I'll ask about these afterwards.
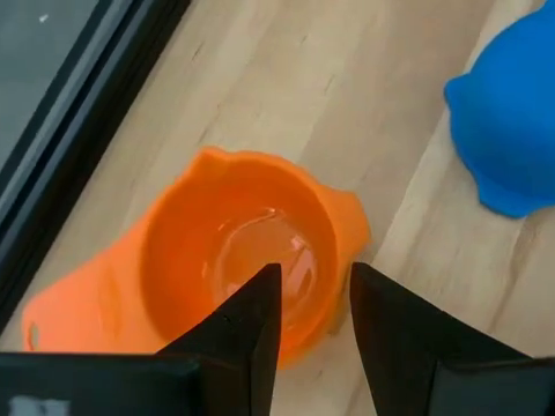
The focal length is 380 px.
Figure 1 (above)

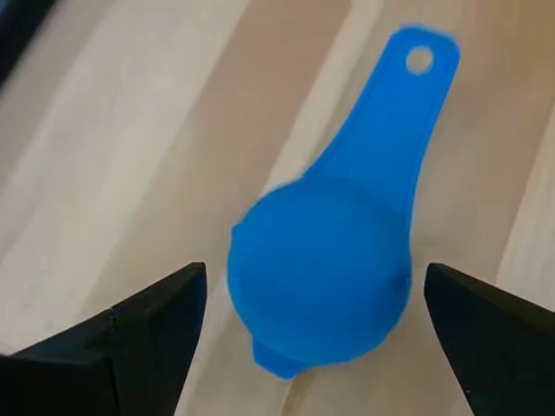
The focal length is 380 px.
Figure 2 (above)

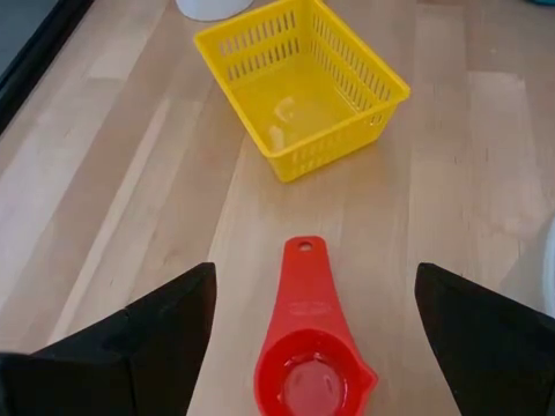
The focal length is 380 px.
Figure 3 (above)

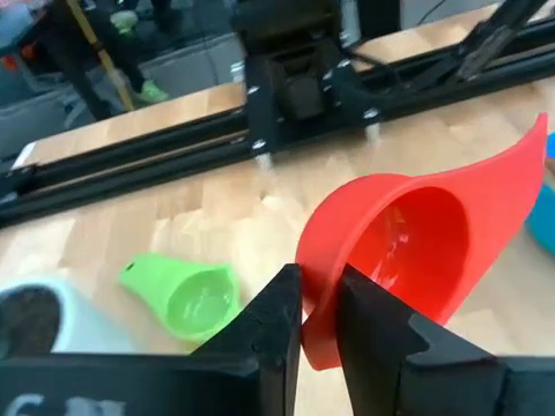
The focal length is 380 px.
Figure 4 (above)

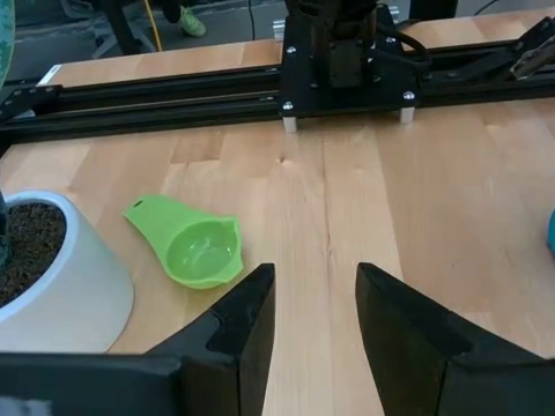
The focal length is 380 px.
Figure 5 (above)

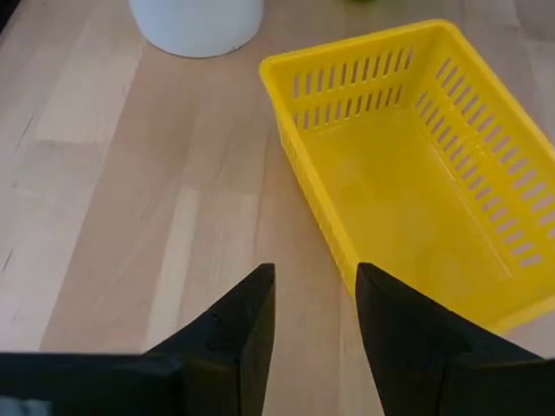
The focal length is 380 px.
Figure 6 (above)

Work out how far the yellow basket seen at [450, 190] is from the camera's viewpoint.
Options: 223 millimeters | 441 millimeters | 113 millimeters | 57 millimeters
223 millimeters
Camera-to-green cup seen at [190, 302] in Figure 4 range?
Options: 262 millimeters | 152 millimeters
262 millimeters
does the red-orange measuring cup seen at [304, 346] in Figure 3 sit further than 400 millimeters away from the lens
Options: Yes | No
No
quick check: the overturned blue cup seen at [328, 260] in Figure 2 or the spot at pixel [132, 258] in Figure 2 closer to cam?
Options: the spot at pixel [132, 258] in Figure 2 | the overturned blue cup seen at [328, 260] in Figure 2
the overturned blue cup seen at [328, 260] in Figure 2
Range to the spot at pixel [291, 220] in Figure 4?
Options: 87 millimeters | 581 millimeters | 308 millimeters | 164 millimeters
308 millimeters
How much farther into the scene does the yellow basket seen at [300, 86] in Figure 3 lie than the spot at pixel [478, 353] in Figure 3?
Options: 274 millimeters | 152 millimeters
274 millimeters
